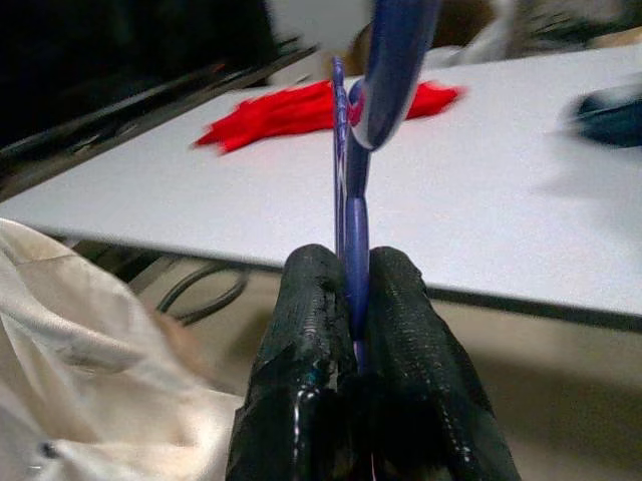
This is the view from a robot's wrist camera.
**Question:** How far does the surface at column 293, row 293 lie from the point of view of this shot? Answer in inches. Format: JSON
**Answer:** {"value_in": 2.9}

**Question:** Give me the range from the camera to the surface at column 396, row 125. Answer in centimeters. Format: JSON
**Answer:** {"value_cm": 6.2}

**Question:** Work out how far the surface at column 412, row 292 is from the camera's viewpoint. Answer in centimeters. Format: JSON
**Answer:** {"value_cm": 7.5}

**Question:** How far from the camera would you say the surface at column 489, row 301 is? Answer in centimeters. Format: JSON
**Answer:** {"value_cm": 27.9}

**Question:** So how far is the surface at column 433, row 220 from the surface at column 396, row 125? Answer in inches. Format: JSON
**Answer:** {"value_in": 12.4}

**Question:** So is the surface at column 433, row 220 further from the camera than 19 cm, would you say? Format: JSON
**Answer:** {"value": true}

